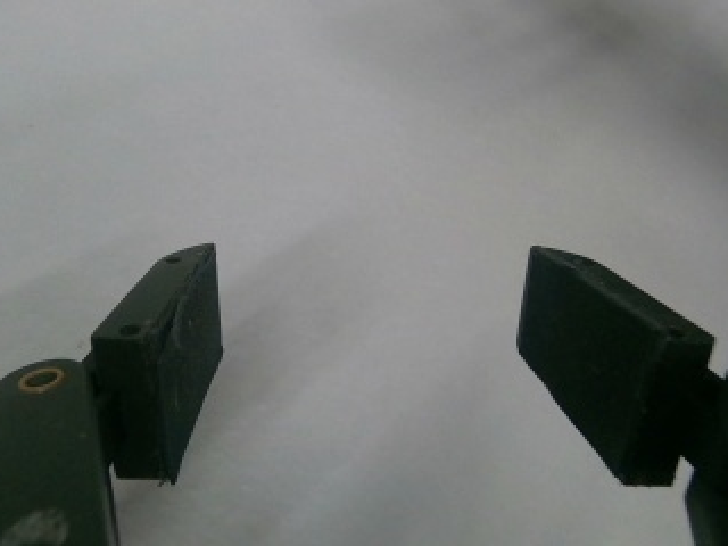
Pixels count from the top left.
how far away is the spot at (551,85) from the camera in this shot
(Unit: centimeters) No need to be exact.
26 centimeters
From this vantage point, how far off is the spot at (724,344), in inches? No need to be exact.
9 inches
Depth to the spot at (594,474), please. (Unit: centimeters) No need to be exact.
17 centimeters
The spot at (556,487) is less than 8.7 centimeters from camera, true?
no
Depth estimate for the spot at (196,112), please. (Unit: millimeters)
159 millimeters
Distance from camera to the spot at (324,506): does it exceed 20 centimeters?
no
